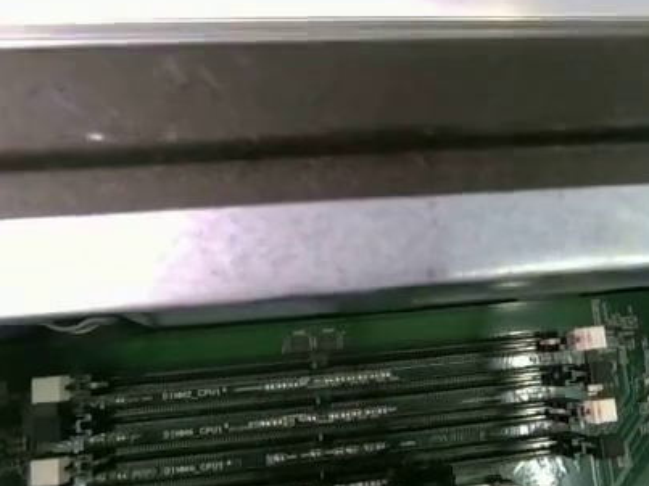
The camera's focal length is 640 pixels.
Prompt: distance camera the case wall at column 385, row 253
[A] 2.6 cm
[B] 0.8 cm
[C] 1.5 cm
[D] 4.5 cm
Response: D

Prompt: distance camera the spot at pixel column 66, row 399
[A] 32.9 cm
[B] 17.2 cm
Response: B

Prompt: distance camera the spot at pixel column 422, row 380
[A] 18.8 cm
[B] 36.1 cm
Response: A

